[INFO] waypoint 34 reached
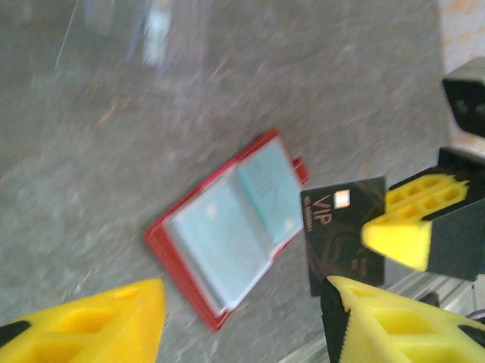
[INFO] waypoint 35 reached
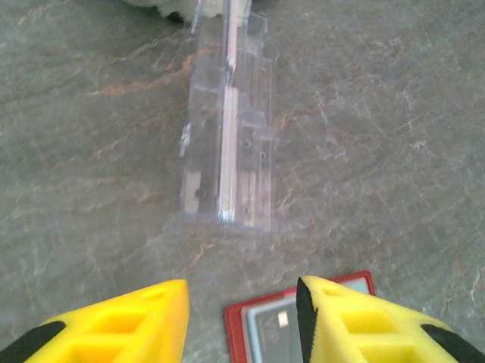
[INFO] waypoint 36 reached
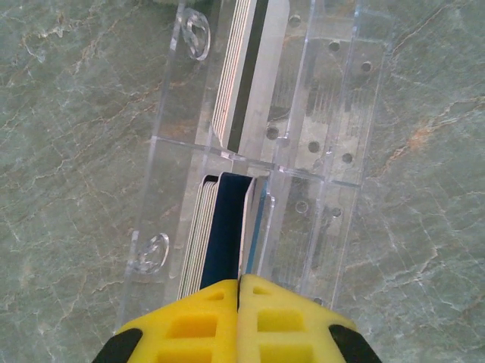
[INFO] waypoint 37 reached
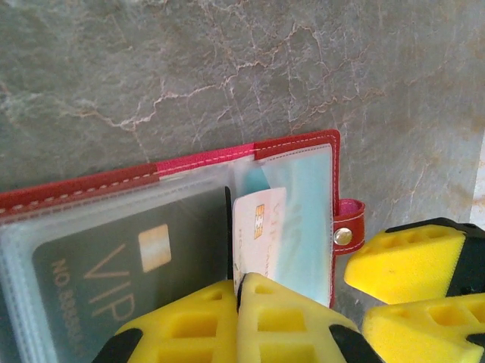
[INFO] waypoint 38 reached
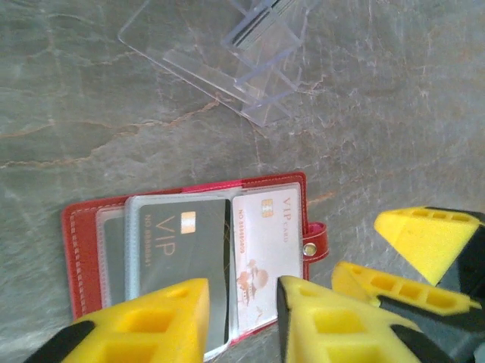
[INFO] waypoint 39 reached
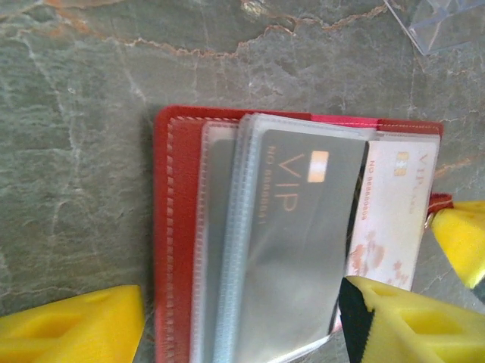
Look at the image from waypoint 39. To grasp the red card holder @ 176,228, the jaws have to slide left.
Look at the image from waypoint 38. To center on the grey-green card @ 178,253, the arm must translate left.
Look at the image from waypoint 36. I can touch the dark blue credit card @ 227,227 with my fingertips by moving 0.6 centimeters to the left, 0.6 centimeters up and 2.8 centimeters forward.
